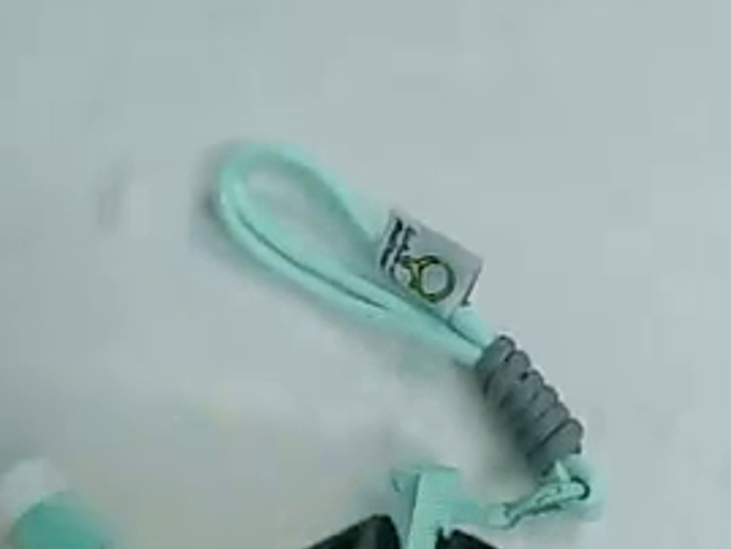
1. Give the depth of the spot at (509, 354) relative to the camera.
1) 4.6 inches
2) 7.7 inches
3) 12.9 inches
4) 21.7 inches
3
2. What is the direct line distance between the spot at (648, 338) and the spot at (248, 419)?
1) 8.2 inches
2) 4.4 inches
2
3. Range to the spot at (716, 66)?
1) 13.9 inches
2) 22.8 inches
1
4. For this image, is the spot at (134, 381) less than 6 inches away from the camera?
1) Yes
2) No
2
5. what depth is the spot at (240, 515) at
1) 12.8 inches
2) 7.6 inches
1
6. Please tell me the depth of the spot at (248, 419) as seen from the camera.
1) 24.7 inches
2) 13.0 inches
2
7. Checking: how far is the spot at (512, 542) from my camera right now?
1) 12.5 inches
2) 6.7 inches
1
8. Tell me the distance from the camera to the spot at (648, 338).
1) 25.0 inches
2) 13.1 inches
2
